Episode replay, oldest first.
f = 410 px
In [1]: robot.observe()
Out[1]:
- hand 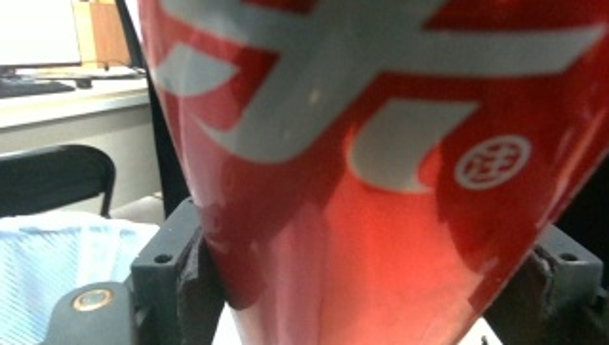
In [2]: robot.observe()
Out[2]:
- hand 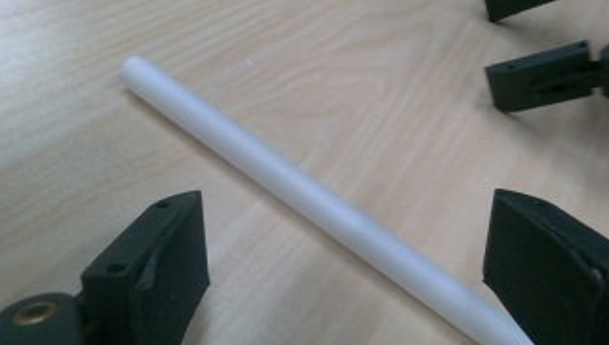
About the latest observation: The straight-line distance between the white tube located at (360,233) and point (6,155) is 11 cm.
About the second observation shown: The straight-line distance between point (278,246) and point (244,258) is 1 cm.
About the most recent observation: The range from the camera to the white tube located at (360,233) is 13 cm.
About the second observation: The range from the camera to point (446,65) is 21 cm.
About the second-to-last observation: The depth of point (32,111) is 138 cm.
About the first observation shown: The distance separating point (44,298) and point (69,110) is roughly 144 cm.
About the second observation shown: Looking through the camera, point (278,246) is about 13 cm away.
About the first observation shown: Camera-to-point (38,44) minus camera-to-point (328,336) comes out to 158 cm.
